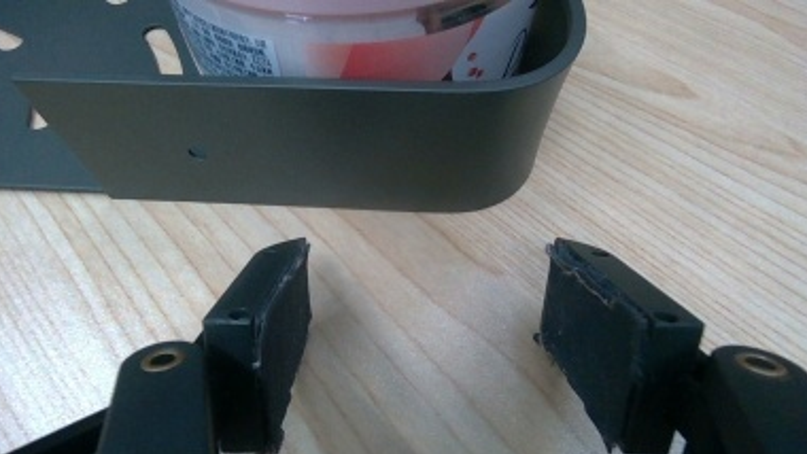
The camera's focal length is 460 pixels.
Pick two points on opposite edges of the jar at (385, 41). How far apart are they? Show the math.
True span ~ 7.7 cm
Edge pixels: (185, 41), (525, 41)
Span in pixels = 525 - 185 = 340 px
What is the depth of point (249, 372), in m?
0.065
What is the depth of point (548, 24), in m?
0.113
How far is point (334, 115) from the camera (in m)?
0.097
